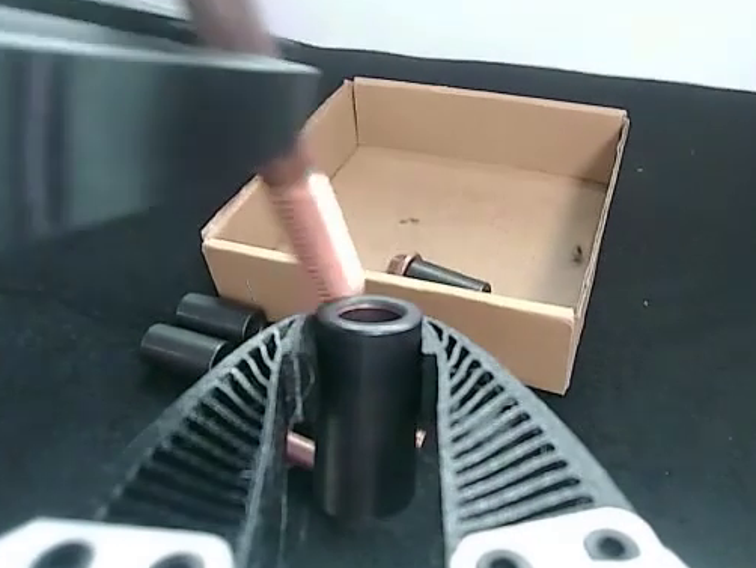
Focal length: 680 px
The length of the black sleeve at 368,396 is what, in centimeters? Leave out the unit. 4.0
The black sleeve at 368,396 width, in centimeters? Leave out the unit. 1.8
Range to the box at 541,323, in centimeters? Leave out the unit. 24.8
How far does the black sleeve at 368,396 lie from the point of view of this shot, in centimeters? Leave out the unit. 11.8
